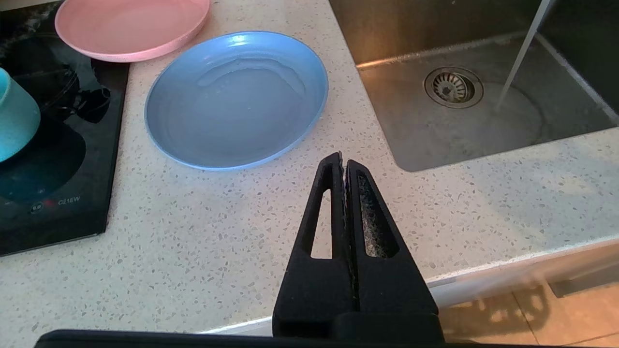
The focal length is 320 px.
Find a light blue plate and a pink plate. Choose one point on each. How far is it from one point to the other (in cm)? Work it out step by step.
Light blue plate: pixel (237, 99), depth ≈ 37.4 cm
Pink plate: pixel (119, 30), depth ≈ 45.5 cm
Difference in the image plane ≈ 22.7 cm
Depth difference = 45.5 - 37.4 = 8.1 cm
Distance = sqrt(difference in the image plane^2 + depth difference^2) = sqrt(22.7^2 + 8.1^2) = 24.1 cm
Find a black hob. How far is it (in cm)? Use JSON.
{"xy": [56, 177], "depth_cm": 32.9}
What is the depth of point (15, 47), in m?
0.455
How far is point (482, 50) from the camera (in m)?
0.717
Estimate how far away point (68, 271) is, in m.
0.283
